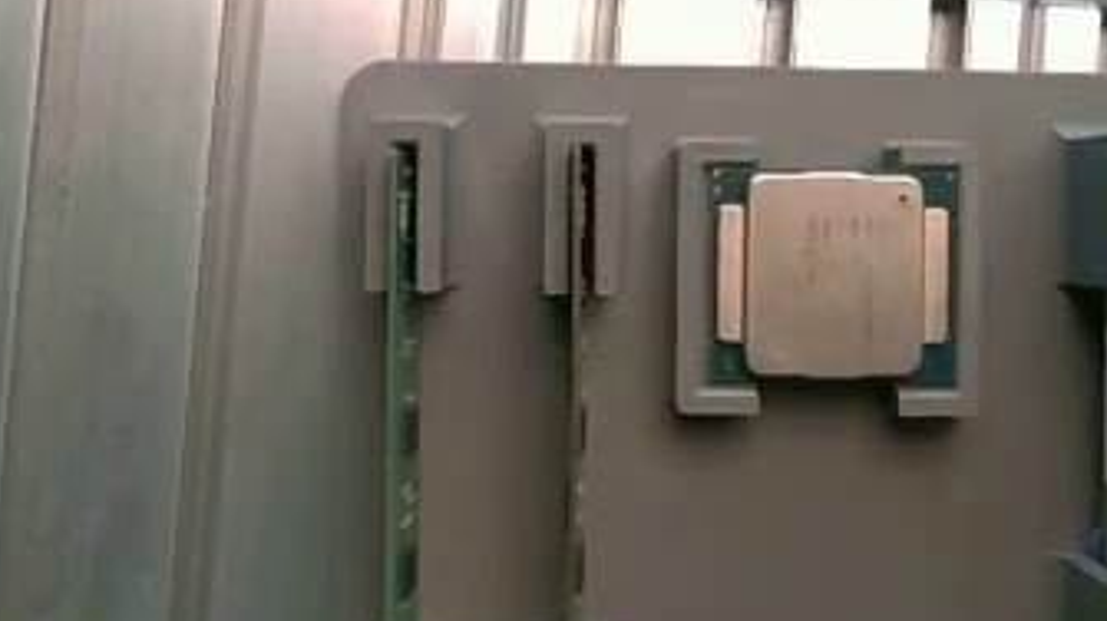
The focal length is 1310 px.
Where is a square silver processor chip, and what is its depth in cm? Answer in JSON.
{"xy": [834, 242], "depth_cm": 27.4}
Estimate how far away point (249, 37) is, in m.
0.29
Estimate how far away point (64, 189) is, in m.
0.29
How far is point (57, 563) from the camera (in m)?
0.29
